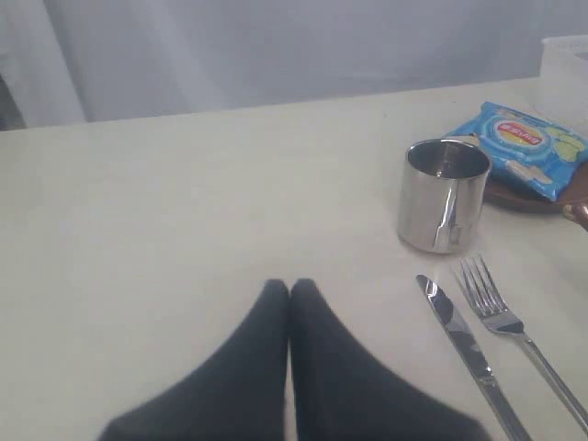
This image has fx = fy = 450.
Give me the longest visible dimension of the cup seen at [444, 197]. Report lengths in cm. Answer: 9.7 cm, roughly.
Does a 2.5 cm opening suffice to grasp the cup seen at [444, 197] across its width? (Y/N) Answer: N
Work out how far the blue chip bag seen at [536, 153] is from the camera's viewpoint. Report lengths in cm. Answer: Around 45.4 cm.
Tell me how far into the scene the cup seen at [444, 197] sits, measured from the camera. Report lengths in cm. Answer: Approximately 34.9 cm.
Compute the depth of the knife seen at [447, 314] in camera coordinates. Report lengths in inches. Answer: I'd say 13.1 in.
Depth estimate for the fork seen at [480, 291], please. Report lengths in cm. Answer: Roughly 35.0 cm from the viewpoint.
